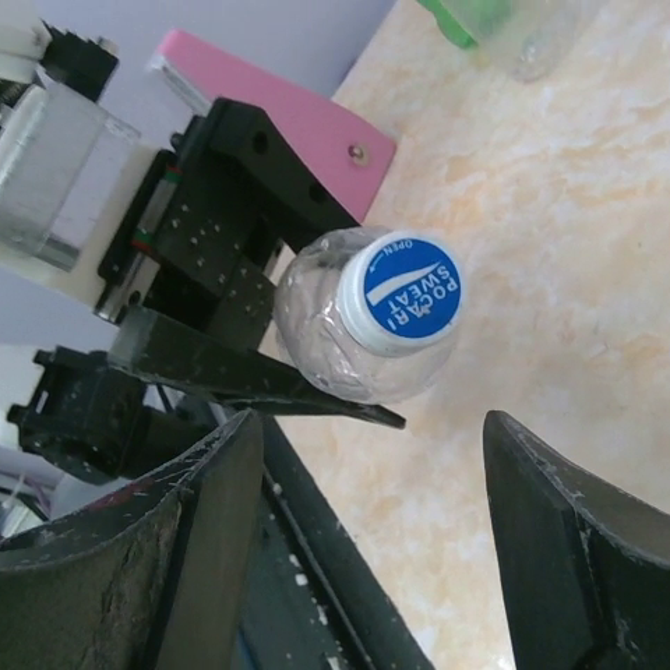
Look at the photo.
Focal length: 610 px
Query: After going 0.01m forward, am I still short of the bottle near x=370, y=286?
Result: yes
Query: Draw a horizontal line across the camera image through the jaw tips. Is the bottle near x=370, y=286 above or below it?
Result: above
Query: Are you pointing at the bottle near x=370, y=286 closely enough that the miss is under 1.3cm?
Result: no
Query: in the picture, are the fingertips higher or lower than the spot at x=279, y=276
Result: lower
